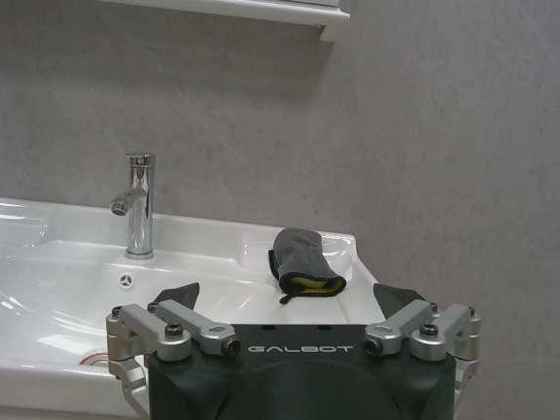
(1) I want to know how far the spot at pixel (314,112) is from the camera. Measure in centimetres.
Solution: 71.2
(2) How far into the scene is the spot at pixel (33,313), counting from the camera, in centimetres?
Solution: 57.8
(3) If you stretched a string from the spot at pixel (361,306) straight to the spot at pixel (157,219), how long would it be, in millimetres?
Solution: 407
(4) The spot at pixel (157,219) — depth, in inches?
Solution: 27.9
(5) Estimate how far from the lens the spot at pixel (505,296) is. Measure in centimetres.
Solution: 78.8
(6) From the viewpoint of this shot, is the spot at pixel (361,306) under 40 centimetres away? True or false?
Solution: False
